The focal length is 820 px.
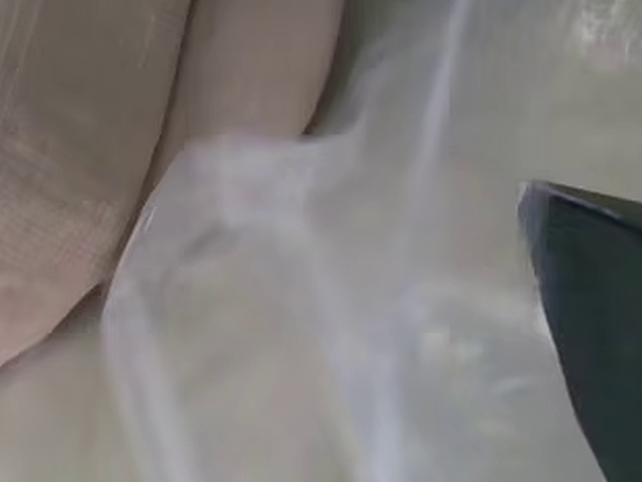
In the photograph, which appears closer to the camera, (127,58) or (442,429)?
(442,429)

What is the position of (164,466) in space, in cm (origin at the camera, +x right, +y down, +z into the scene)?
(-2.9, 4.1, 15.1)

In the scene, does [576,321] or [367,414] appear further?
[367,414]

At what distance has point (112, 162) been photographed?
7.42 inches

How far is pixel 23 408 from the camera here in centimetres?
17.6

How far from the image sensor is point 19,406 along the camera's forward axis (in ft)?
0.581

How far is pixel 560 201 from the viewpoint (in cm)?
9.9

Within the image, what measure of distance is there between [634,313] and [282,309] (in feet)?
0.268

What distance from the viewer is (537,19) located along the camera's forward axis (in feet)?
0.507

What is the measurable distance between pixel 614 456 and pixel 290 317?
0.244 ft

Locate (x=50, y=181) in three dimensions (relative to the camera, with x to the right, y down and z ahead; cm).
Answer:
(-6.3, -1.4, 18.3)

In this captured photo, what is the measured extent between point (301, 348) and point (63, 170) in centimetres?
7.4

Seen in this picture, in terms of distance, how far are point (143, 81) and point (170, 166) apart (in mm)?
24

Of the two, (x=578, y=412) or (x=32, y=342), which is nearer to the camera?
(x=578, y=412)

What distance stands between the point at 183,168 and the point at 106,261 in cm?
2.9

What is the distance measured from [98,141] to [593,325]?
0.421 feet

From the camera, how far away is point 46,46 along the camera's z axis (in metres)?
0.184

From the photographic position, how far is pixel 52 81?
18.4 cm

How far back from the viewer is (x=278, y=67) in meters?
0.186

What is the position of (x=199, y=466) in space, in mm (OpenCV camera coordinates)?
(-22, 40, 147)

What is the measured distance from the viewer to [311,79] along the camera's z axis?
0.590 ft

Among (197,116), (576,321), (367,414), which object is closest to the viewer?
(576,321)

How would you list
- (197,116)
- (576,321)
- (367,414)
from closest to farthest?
(576,321), (367,414), (197,116)
